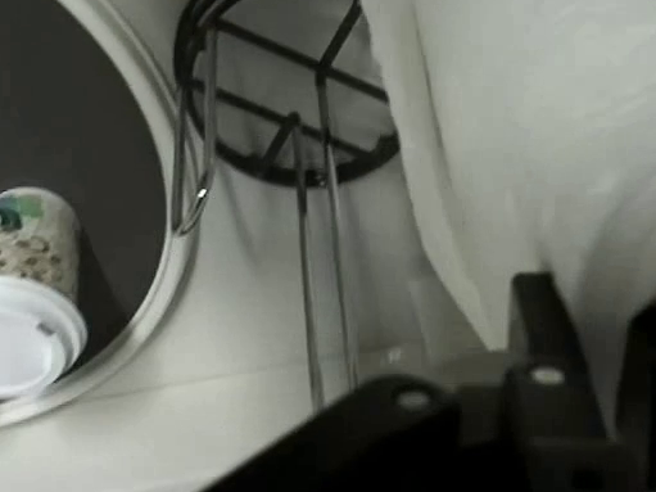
The difference in camera distance, the spot at (96, 438) minus the spot at (267, 93), is 5.8 inches.
Measured point to point, the spot at (227, 425) and the spot at (149, 404) are 2.8 inches apart.
Of the spot at (49, 193) and the spot at (149, 404), the one sitting further away is the spot at (149, 404).
From the viewpoint of this photo, the spot at (227, 425) is 29.7 inches away.
The scene depth at the spot at (647, 388) is 5.3 inches.
